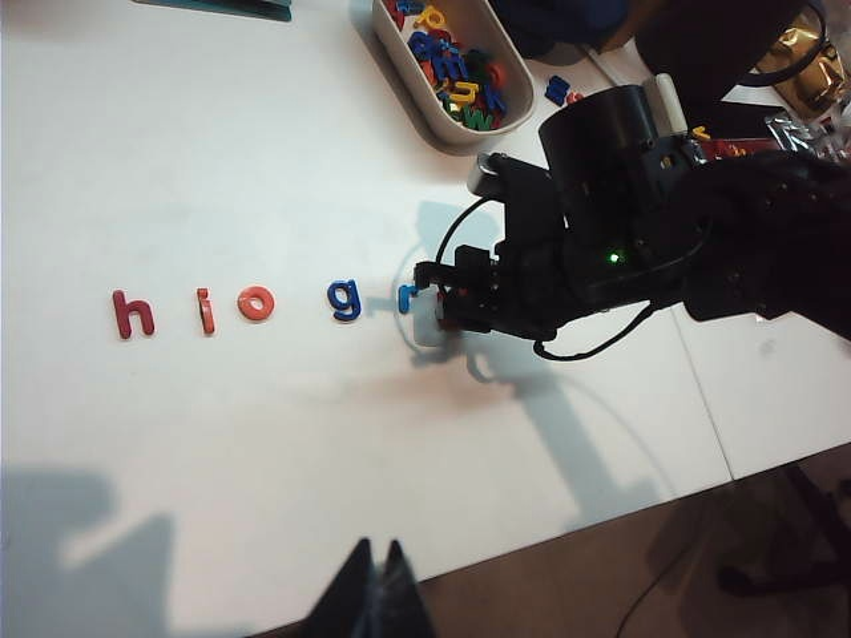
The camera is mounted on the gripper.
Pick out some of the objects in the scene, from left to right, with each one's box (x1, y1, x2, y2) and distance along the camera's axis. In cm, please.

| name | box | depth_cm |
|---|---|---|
| red letter h | [113, 290, 154, 339] | 39.2 |
| red letter i | [197, 288, 215, 335] | 41.5 |
| red letter o | [237, 286, 274, 322] | 43.6 |
| gold foil bag | [757, 16, 848, 120] | 87.9 |

